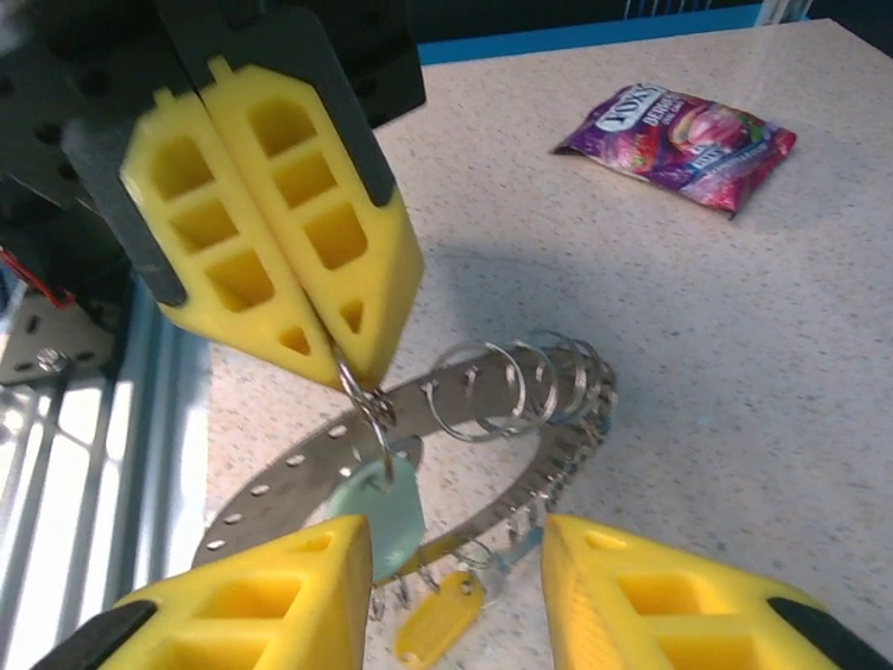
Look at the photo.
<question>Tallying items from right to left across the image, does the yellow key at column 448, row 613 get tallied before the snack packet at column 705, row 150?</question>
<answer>no</answer>
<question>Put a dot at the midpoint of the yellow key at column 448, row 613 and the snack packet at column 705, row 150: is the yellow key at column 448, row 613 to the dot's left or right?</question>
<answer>left</answer>
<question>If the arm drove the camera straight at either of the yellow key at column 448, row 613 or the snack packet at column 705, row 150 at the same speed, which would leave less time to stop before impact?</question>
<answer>the yellow key</answer>
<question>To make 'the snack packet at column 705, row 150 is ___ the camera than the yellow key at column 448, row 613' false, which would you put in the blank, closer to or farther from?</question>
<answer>closer to</answer>
